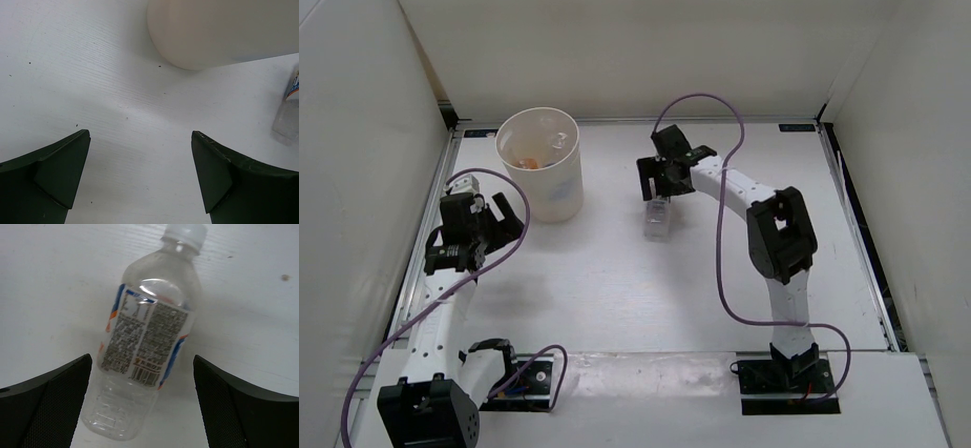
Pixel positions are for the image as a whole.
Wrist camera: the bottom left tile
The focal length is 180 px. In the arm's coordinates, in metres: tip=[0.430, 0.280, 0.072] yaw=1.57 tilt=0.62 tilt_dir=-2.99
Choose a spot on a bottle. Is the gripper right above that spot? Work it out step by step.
Bottle: pixel (139, 340)
Spot straight below the gripper: (141, 359)
Gap right in the image ≈ 0.000 m
Gap up in the image ≈ 0.017 m
Image right, in the arm's axes = (cos(yaw), sin(yaw)) = (cos(1.57), sin(1.57)) = (0.001, 1.000)
Image up, in the arm's axes = (-sin(yaw), cos(yaw)) = (-1.000, 0.001)
Move = gap right × image right + gap up × image up = 0.000 × (0.001, 1.000) + 0.017 × (-1.000, 0.001) = (-0.017, 0.000) m
Goal = tip + move = (0.430, 0.280) + (-0.017, 0.000) = (0.413, 0.280) m
Length of the move = √((-0.017)² + 0.000²) = 0.017 m
Lined up (within 0.02 m)? 0.017 < 0.02, so yes
